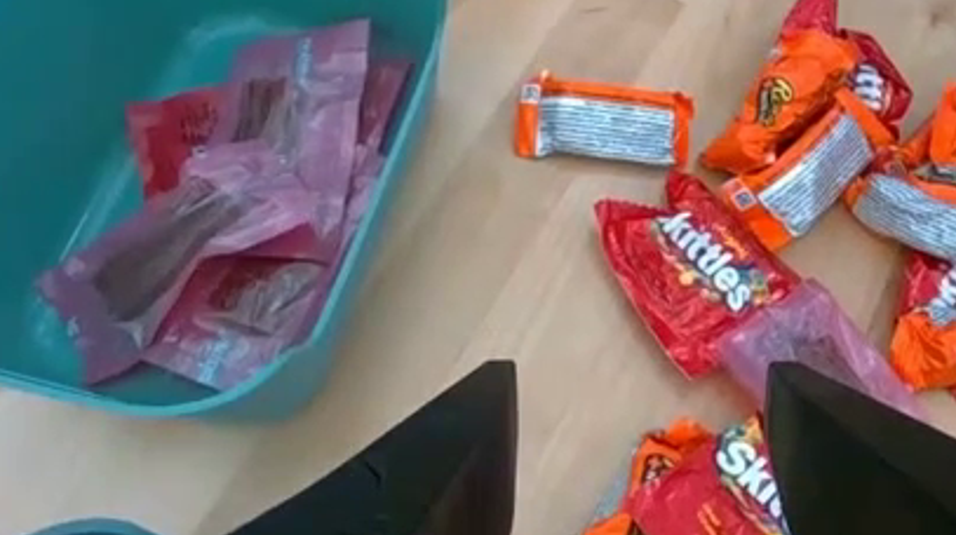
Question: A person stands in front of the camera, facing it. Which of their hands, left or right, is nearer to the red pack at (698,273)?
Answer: Left

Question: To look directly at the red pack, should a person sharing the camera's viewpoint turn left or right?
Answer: Right

